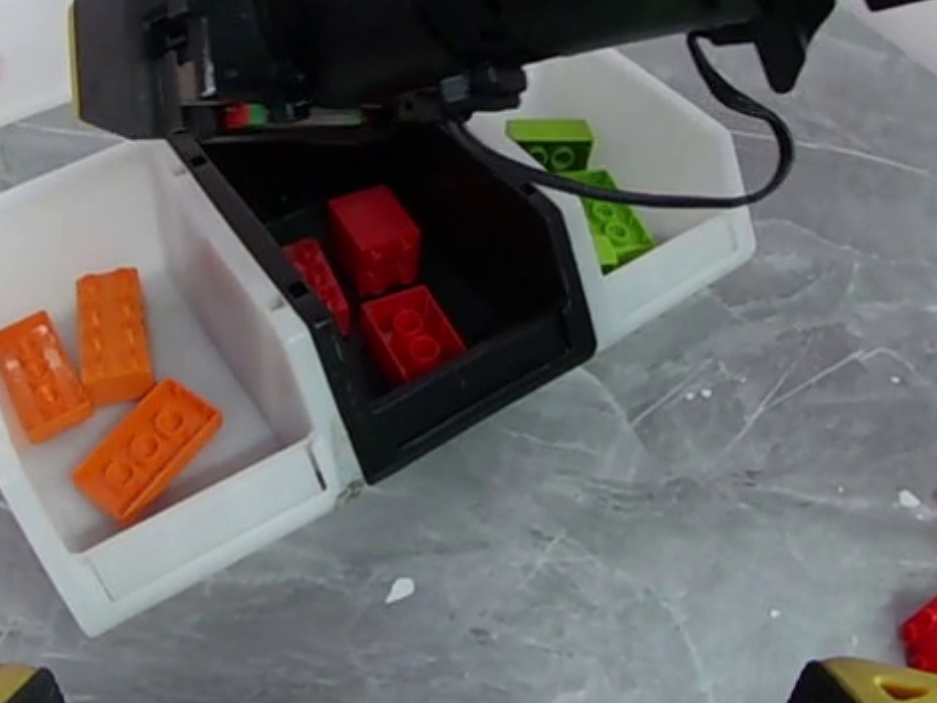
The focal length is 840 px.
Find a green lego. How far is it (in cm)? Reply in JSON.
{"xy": [619, 232], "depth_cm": 43.7}
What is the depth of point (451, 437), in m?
0.332
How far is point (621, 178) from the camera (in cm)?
46.4
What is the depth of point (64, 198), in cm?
34.4
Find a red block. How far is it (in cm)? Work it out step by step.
Location: (375, 235)
Edges: (337, 252), (418, 229)
Size in the image = sqrt((418 - 337)^2 + (252 - 229)^2) = 84 px
Physical size ≈ 4.0 cm
Depth = focal length * physical size / size in the image = 840 * 4.0 / 84 = 40.0 cm
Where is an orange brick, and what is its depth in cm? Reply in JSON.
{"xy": [170, 425], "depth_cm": 33.7}
